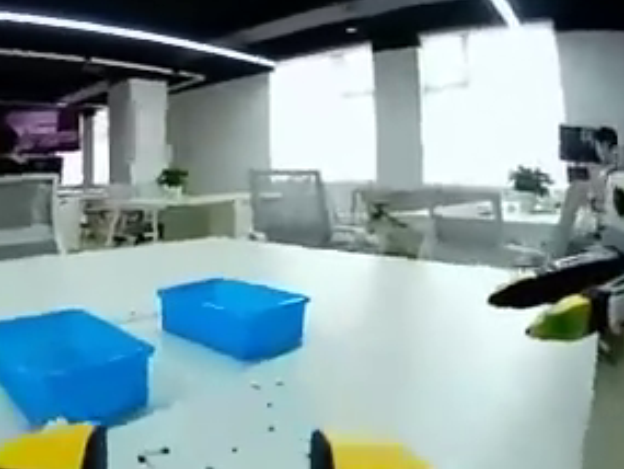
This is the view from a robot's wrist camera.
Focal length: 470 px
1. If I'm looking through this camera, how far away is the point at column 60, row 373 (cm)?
30.0 centimeters
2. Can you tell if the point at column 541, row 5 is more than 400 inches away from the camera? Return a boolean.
false
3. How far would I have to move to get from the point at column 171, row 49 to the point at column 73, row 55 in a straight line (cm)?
113.9 centimeters
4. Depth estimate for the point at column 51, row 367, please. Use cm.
40.9 centimeters
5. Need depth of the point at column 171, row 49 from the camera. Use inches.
187.7 inches
